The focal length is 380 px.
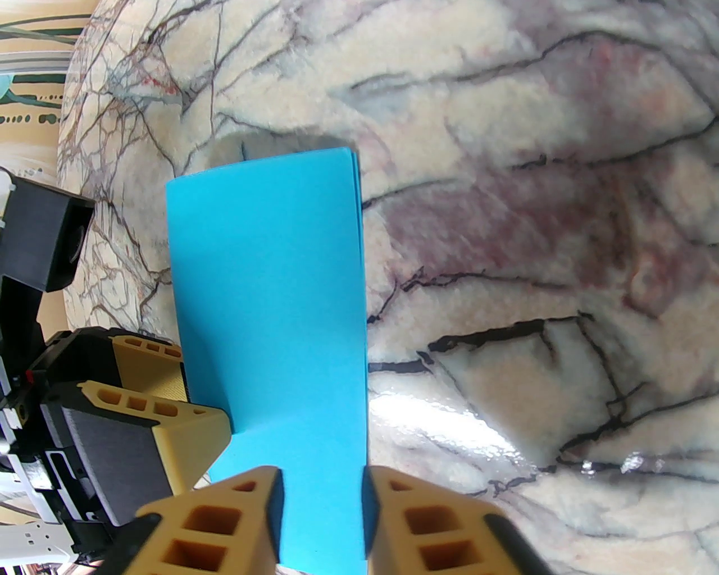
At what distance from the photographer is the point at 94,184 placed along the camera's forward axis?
313 mm

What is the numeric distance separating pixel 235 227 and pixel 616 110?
0.421 ft

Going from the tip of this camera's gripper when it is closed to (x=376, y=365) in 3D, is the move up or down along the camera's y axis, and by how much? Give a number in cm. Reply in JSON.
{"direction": "up", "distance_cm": 2.4}

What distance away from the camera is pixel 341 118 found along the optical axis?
0.382 ft

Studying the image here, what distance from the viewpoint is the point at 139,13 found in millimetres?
223

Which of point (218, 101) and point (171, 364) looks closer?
point (218, 101)

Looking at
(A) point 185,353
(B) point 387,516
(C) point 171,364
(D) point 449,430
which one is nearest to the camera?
(B) point 387,516

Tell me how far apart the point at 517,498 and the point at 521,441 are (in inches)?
0.88

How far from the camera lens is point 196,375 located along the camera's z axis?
0.15m

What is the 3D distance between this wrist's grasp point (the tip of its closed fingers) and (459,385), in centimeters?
4.5

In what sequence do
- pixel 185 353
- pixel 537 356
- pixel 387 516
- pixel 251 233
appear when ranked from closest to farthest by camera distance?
1. pixel 387 516
2. pixel 537 356
3. pixel 251 233
4. pixel 185 353

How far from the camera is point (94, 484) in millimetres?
109

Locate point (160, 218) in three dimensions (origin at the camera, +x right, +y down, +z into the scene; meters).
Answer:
(-0.101, -0.044, 0.212)

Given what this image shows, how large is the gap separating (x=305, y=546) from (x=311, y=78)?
0.21 m

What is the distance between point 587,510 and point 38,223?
8.57 inches

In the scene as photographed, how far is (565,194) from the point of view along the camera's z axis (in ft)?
0.25

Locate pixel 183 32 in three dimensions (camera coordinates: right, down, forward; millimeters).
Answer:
(-86, -157, 175)

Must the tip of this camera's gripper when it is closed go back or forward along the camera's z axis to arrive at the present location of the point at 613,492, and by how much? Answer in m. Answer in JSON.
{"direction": "back", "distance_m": 0.019}

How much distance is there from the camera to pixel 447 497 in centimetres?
6.9

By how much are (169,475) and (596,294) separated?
0.15m

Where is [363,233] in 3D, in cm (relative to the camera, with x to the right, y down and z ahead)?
(1.2, -1.8, 11.9)

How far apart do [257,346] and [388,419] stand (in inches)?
2.15

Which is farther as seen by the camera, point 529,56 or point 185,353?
point 185,353

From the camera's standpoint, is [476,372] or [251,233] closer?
[476,372]

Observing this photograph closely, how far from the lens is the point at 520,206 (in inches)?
3.34

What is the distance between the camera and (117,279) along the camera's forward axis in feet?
0.95

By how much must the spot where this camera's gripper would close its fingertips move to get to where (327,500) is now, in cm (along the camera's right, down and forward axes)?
(-0.2, 4.1, 5.3)
